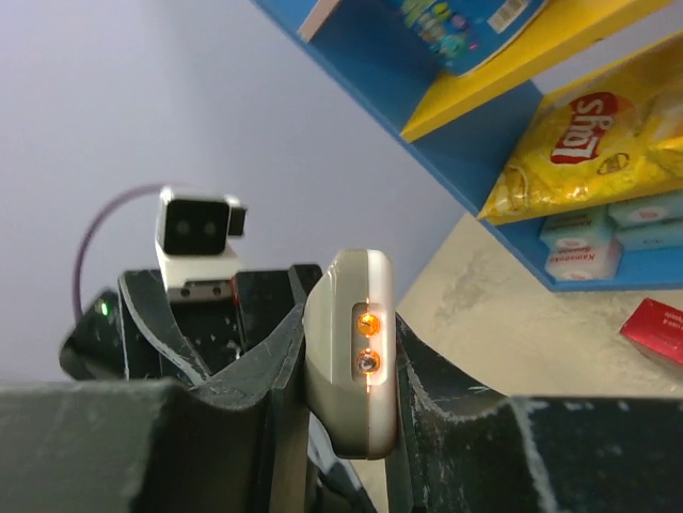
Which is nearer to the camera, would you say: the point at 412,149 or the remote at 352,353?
The remote at 352,353

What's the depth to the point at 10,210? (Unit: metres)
About 0.585 meters

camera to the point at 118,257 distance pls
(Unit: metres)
About 0.638 meters

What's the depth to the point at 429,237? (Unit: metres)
About 0.792 meters

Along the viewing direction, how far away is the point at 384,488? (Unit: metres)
About 0.529 meters

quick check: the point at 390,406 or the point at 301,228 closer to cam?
The point at 390,406

